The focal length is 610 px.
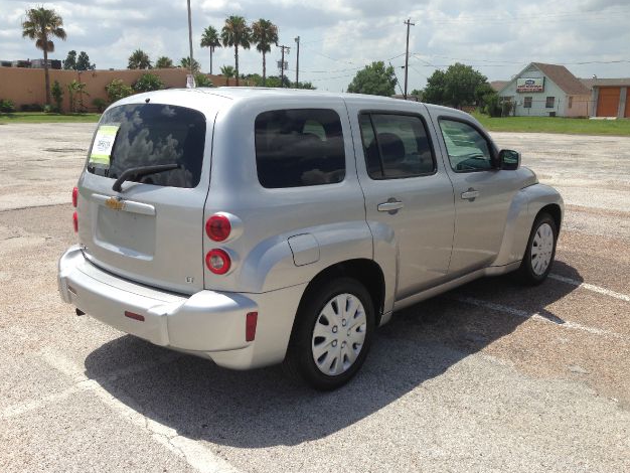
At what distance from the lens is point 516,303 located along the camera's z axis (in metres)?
5.50

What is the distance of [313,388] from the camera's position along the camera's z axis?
3.77m

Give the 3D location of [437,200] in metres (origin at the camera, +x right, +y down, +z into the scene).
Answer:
(0.89, -0.26, 4.47)

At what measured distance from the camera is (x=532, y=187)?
5.69m

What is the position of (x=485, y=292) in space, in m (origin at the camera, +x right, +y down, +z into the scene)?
(1.63, 0.53, 5.83)

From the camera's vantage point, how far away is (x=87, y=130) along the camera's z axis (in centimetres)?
3422

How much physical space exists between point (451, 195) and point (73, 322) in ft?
10.3

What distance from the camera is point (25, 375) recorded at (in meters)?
3.98

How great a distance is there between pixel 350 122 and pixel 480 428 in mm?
2021

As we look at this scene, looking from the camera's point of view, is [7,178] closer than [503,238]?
No

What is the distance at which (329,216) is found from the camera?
144 inches

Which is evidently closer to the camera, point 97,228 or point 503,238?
point 97,228

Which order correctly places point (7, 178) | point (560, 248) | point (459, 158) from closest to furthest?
point (459, 158) → point (560, 248) → point (7, 178)

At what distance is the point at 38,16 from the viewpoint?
58265 millimetres

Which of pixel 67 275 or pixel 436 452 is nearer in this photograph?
pixel 436 452

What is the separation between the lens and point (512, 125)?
4792cm

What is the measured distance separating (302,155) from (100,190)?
1293mm

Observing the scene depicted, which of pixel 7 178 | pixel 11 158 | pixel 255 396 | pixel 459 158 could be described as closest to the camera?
pixel 255 396

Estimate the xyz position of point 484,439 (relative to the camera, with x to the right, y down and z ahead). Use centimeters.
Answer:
(91, 109, 330)

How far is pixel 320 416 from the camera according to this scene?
139 inches

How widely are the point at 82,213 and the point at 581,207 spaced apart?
880cm

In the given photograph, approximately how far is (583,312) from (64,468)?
426 centimetres

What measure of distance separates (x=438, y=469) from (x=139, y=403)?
1789mm
